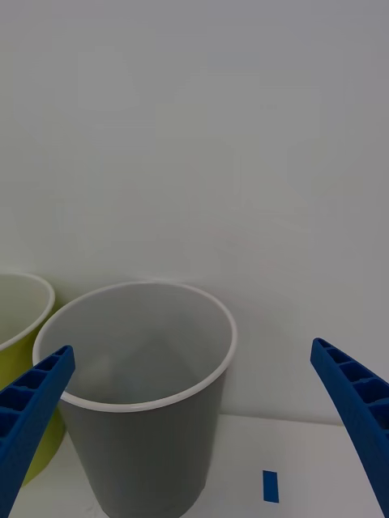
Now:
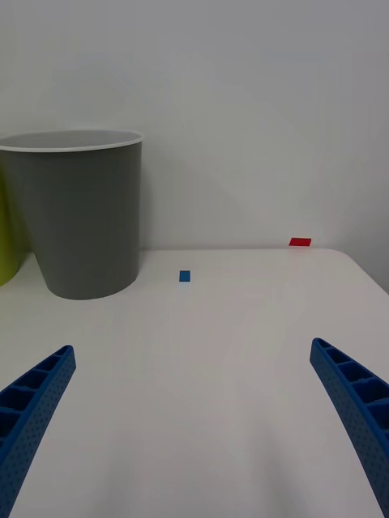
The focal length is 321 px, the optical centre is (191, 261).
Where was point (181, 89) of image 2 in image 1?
[286, 247]
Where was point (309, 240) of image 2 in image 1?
out of view
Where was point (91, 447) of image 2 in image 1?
out of view
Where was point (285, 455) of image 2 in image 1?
out of view
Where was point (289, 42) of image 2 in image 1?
out of view
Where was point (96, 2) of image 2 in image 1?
[186, 149]
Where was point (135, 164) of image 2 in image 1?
[224, 380]
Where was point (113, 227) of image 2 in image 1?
[187, 460]
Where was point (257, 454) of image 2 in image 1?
out of view
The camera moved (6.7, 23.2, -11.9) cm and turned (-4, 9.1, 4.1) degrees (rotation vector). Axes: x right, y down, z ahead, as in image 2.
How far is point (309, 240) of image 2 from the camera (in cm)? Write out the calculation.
Same point in image 1: out of view, so can't triangulate
Depth by eye ≈ 66.1 cm
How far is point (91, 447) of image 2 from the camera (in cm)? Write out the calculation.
Same point in image 1: out of view, so can't triangulate
Depth by eye ≈ 29.0 cm
